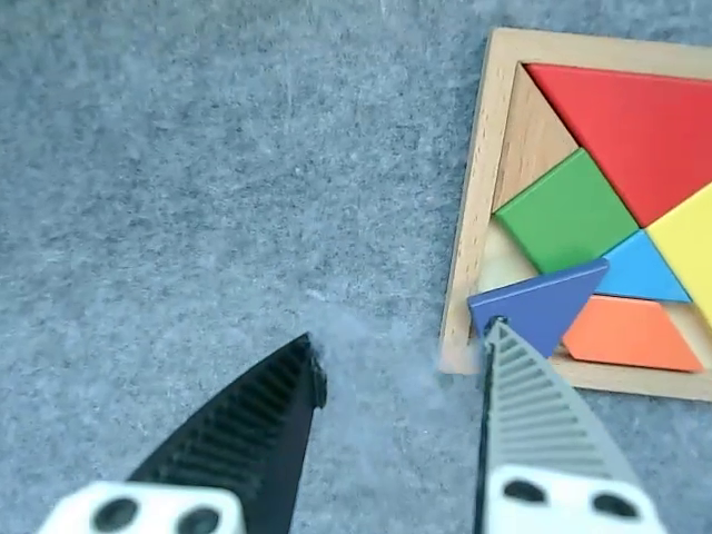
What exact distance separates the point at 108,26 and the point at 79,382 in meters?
0.136

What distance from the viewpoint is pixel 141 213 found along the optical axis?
0.608 feet

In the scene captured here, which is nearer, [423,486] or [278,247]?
[278,247]

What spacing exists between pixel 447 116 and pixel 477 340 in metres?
0.080

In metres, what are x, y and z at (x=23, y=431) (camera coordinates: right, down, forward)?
(-0.140, 0.069, 0.213)

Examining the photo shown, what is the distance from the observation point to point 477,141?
16.5cm

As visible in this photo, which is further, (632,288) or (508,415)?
(632,288)

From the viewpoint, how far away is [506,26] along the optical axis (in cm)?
16.4

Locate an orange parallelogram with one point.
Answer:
[628,335]

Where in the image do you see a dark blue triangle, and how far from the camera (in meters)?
(546, 306), 0.169 meters

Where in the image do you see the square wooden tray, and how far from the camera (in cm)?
[480, 168], 16.7 cm

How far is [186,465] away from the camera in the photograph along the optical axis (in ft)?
0.277

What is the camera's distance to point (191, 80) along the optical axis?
6.78 inches

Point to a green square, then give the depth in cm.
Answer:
[567,210], 16.8 cm

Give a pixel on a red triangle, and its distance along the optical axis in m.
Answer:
[638, 120], 0.160 m

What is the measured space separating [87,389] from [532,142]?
194mm

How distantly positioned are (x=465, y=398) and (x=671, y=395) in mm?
75

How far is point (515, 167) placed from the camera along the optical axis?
0.166 metres

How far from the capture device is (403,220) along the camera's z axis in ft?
0.597

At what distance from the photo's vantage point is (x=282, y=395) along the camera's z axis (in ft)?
0.354

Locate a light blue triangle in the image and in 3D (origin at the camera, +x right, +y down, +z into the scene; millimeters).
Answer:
[644,275], at (99, 3, 173)

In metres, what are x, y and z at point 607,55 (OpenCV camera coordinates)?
(0.078, -0.066, 0.156)

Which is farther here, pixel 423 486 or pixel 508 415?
pixel 423 486
